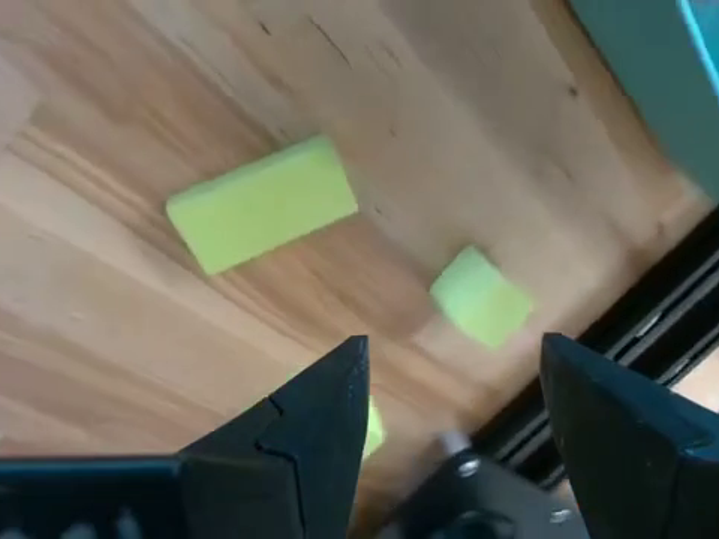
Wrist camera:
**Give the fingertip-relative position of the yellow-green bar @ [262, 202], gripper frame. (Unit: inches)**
2.5 inches left, 0.7 inches up, 2.9 inches forward

